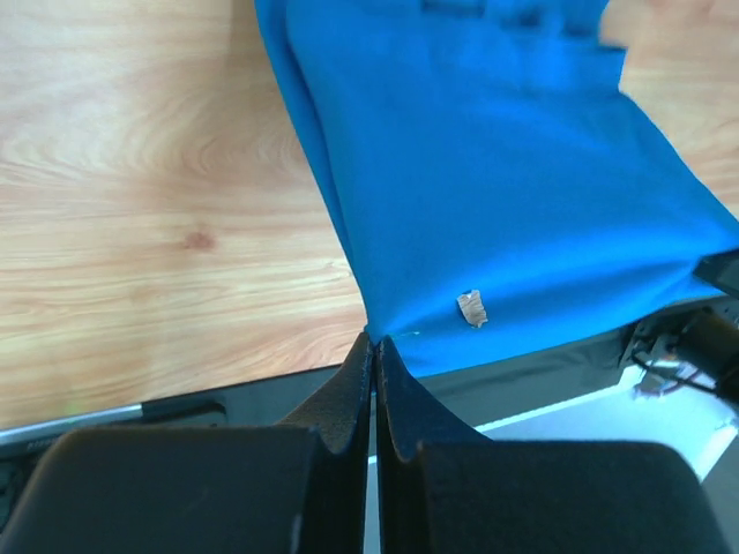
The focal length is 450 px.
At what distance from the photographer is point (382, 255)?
6.32 inches

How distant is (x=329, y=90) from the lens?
0.686 feet

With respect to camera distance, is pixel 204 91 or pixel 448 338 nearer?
pixel 448 338

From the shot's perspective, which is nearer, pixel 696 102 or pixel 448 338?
pixel 448 338

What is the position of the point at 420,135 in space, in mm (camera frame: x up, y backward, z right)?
(66, -205, 20)

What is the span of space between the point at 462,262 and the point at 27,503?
14.8 cm

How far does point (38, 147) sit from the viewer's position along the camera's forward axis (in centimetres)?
20.8

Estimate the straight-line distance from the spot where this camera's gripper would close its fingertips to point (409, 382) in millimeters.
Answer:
51

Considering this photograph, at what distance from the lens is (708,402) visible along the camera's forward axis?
2.227ft

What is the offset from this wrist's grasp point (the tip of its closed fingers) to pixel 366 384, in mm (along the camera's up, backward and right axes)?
(-2, 51, -1)

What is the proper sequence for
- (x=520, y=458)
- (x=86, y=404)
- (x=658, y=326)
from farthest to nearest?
(x=658, y=326)
(x=86, y=404)
(x=520, y=458)

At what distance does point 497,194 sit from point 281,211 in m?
0.13

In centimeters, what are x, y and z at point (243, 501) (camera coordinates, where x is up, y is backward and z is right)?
(-1.5, -3.0, -0.9)

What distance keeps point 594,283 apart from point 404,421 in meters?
0.15

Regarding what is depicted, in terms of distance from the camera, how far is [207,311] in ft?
0.94

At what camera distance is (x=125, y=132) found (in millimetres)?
219

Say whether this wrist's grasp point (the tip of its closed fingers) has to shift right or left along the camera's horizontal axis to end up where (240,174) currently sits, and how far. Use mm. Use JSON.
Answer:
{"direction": "left", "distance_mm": 75}

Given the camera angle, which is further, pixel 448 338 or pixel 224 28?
pixel 224 28

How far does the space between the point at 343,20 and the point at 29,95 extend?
0.14 meters

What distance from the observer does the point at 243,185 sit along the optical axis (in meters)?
0.25

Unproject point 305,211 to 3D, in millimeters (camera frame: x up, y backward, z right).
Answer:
(42, -277, -44)

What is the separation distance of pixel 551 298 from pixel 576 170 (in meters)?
0.07

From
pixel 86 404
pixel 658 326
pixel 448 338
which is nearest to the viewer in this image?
pixel 448 338

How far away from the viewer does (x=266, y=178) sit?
0.26 meters

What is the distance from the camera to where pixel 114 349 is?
0.28 m

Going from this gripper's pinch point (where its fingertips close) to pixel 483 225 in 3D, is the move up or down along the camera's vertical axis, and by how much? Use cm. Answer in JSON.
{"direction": "up", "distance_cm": 4.2}

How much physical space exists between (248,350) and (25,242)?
0.14 m
